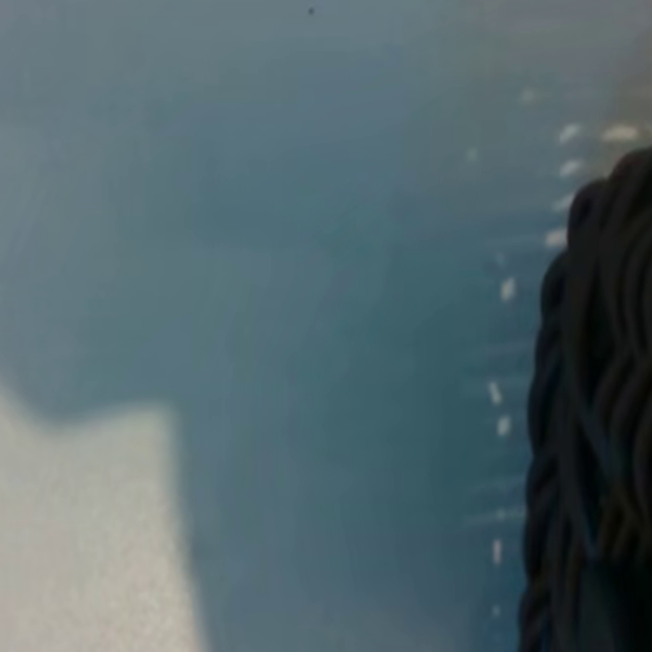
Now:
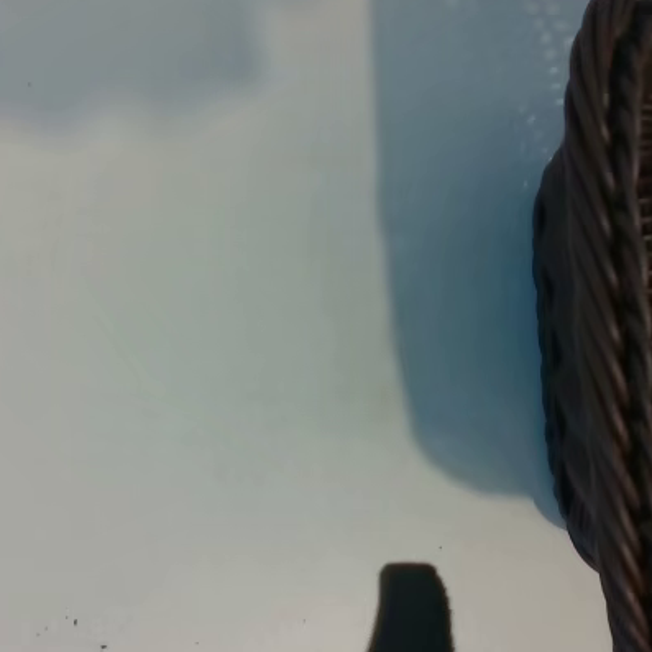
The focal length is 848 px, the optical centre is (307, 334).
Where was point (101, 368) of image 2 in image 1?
out of view
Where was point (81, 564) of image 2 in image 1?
out of view
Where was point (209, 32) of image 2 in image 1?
out of view
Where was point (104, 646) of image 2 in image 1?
out of view
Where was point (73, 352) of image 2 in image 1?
out of view
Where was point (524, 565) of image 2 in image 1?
out of view
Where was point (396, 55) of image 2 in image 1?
out of view
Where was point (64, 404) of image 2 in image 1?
out of view
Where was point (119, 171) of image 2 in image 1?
out of view
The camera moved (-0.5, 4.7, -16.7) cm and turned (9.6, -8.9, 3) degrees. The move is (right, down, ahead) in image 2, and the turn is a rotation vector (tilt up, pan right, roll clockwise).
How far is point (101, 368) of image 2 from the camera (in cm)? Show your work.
In image 1: out of view, so can't triangulate
Estimated depth ~ 31.6 cm
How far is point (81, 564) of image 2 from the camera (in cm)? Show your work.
In image 1: out of view, so can't triangulate
Estimated depth ~ 31.7 cm
